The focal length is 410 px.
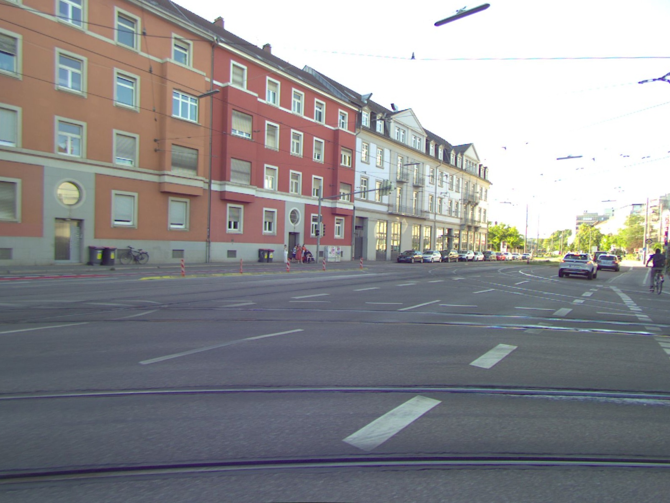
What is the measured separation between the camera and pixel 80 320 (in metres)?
7.00

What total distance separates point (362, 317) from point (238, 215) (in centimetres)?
2423

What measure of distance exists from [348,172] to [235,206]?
1435 cm

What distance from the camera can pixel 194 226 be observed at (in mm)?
27820

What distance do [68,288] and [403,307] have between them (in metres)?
9.10

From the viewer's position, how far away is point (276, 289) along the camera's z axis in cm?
1261

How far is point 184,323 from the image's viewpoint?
6.94 metres

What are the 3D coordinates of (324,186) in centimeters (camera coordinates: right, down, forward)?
(-103, -592, 3934)

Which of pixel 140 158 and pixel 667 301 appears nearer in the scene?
pixel 667 301

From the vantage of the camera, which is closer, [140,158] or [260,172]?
[140,158]

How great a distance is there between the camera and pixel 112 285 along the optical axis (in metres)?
12.2

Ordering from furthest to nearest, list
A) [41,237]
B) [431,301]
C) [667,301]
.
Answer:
[41,237] > [667,301] > [431,301]

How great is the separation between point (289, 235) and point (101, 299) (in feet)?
89.2

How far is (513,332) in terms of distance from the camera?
737 centimetres

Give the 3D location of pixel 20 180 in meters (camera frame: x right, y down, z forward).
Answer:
(-15.64, -3.37, 19.70)

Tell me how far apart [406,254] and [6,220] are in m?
35.8

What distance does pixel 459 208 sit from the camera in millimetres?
68058

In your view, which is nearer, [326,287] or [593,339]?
[593,339]

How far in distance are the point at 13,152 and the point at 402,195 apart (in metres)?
40.9

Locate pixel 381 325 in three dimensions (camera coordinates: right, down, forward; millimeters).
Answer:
(838, 1295, 7565)

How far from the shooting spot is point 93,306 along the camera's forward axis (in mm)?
8433

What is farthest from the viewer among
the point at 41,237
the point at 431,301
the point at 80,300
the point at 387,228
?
the point at 387,228

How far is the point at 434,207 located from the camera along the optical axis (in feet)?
198
